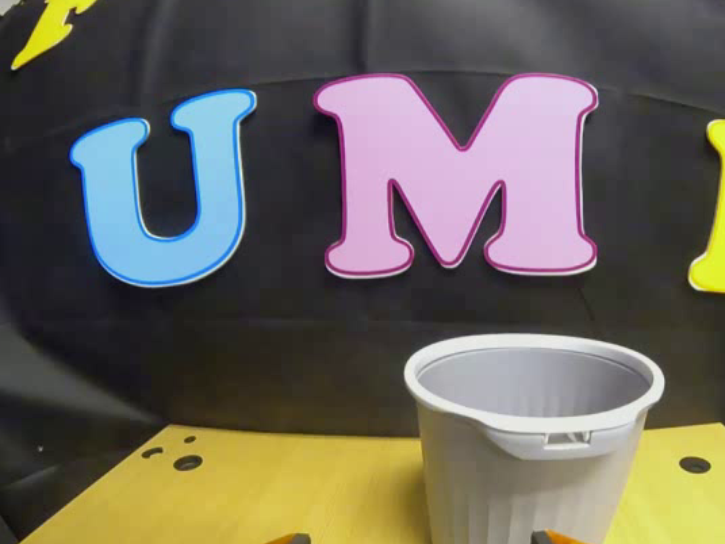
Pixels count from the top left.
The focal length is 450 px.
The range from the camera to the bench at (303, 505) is 48 cm.
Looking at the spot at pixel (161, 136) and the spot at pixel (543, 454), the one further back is the spot at pixel (161, 136).
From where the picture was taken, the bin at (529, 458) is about 22 cm away.
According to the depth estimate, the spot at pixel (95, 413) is 68 cm from the camera.
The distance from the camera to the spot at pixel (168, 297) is 64 cm.
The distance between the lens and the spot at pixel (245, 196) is 59 cm.
